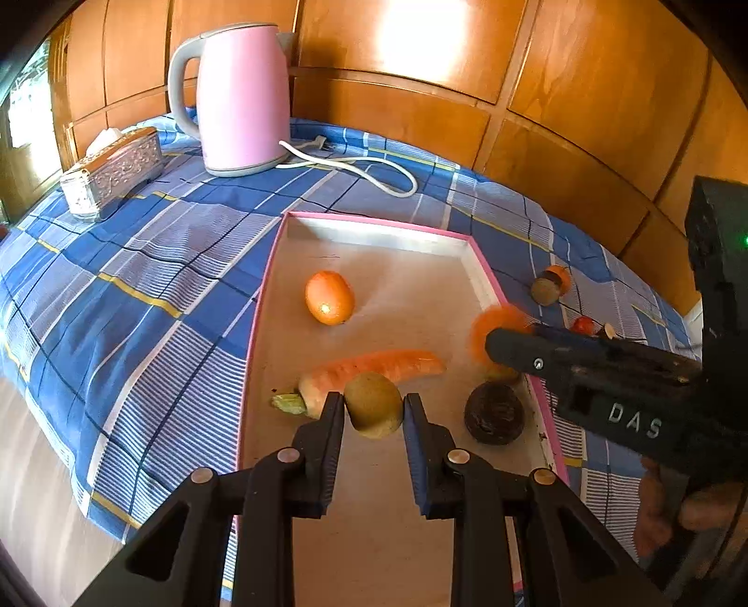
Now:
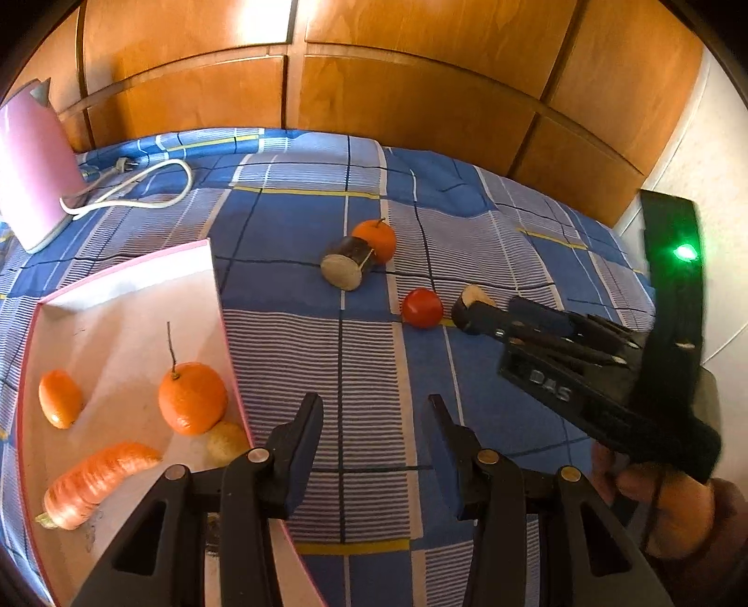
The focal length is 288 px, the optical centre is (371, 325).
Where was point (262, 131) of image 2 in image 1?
[458, 167]
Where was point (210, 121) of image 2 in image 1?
[414, 140]
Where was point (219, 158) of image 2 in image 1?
[428, 176]
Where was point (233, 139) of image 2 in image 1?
[432, 163]
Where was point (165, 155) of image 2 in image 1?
[364, 151]
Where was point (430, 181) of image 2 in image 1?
[576, 249]
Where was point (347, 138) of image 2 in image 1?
[522, 197]
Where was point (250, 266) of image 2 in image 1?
hidden
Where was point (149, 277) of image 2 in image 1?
[414, 244]
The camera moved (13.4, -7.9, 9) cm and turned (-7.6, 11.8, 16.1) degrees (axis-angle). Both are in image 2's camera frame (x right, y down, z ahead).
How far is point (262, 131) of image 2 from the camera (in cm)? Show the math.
In image 1: (458, 167)
Lens distortion: too large to triangulate
Estimated depth ≈ 33.1 cm
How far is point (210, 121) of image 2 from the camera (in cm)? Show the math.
In image 1: (414, 140)
Lens distortion: too large to triangulate
Estimated depth ≈ 30.1 cm
